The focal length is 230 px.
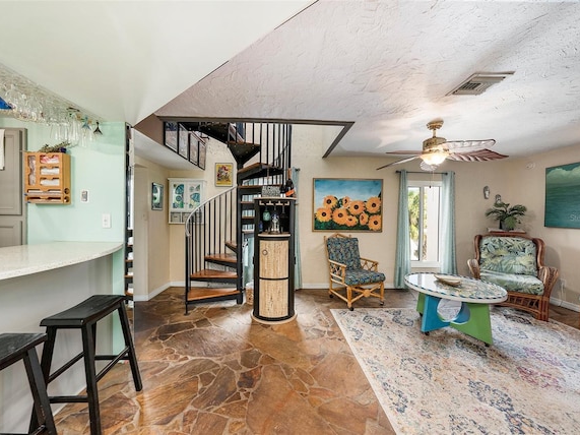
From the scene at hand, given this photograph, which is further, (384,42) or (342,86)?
(342,86)

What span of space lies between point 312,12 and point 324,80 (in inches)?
24.8

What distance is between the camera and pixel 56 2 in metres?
0.78

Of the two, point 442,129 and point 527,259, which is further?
point 527,259

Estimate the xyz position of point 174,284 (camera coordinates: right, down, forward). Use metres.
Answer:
(-2.14, 1.22, 4.22)

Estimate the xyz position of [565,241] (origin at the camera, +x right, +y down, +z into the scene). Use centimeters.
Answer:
(419, 36, 374)

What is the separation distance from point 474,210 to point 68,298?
19.5 feet

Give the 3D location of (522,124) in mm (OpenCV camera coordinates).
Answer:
(2659, -1069, 2792)

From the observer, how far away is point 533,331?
9.52 feet

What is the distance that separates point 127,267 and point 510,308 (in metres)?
5.05

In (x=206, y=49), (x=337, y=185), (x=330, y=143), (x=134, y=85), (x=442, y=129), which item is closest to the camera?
(x=206, y=49)

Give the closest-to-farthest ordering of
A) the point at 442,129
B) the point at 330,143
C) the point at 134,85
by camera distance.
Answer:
the point at 134,85 → the point at 442,129 → the point at 330,143

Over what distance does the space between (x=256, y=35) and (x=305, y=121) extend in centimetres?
153

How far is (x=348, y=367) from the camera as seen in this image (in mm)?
2153

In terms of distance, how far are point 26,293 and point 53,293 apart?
6.9 inches

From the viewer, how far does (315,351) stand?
239cm

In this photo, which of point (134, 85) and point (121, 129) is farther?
point (121, 129)

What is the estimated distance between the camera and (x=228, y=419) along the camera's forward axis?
5.16 feet

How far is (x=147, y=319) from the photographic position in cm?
294

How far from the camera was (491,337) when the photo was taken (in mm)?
2547

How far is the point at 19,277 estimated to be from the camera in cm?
133

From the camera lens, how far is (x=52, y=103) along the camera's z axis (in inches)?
60.3

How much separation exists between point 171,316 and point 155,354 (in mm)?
850
